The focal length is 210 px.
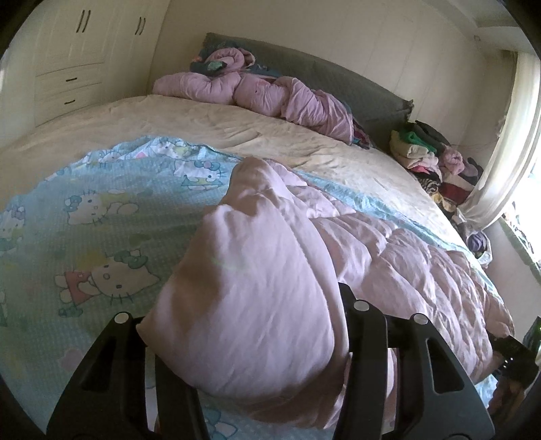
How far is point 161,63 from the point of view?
1713 millimetres

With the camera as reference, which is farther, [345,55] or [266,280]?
[345,55]

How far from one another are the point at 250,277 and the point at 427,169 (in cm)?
187.0

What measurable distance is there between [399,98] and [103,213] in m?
2.435

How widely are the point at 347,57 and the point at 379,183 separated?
5.549 feet

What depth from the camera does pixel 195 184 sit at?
360 mm

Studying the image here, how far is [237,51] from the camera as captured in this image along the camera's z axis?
1.154 meters

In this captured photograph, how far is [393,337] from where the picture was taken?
6.1 cm

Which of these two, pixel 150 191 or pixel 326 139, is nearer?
pixel 150 191

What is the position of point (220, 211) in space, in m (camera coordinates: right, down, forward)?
(-0.020, -0.002, 0.083)

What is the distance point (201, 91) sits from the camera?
3.536 feet

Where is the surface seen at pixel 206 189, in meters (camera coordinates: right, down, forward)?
(-0.115, -0.047, 0.359)

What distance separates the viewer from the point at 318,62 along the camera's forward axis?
1.545 meters

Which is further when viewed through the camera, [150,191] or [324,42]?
[324,42]

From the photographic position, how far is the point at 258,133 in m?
0.787

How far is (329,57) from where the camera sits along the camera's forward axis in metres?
1.589

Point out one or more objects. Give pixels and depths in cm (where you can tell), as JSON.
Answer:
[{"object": "cream sheet", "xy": [237, 129], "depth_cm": 76.6}, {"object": "blue cartoon-cat cover", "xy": [101, 217], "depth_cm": 22.4}, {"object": "grey headboard", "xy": [338, 78], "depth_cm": 157.7}, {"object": "pink quilted garment", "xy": [406, 264]}]

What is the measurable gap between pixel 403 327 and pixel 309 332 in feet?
0.136
